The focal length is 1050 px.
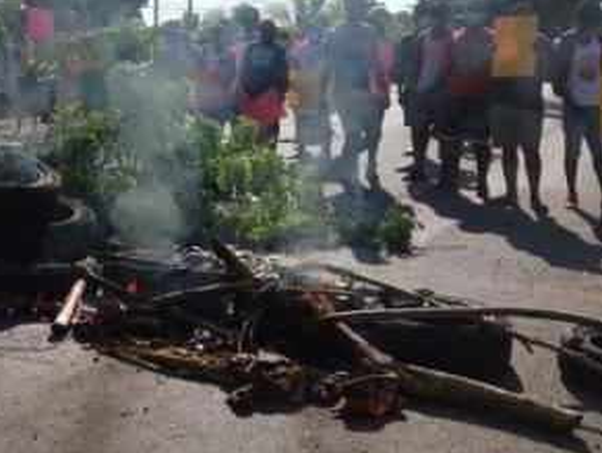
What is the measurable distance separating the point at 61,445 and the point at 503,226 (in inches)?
244

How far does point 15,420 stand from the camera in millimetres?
4674

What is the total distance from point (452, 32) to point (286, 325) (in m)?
6.57

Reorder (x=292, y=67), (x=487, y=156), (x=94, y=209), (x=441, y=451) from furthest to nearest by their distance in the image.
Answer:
1. (x=292, y=67)
2. (x=487, y=156)
3. (x=94, y=209)
4. (x=441, y=451)

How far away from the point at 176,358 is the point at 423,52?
6.90 meters

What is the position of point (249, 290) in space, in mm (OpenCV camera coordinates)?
(-289, 354, 5808)

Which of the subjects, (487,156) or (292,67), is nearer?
(487,156)

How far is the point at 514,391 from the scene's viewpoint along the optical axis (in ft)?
17.8

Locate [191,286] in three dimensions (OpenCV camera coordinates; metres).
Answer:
(-0.66, 0.36, 6.29)

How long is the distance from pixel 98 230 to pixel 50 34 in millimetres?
11124

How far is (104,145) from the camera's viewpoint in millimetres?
8496

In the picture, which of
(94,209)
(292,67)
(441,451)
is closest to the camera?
(441,451)

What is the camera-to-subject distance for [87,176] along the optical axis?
8.30 meters

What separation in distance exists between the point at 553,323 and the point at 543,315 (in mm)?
1153

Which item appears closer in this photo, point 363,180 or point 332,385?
point 332,385

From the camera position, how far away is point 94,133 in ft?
27.6

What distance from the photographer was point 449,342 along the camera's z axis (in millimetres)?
5474

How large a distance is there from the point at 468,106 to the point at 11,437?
300 inches

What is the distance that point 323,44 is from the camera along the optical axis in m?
11.9

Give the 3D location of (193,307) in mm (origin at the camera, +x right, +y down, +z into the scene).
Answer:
(-615, 461, 5953)

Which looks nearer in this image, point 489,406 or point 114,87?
point 489,406

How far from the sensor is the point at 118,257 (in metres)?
6.91

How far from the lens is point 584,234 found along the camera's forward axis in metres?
9.53
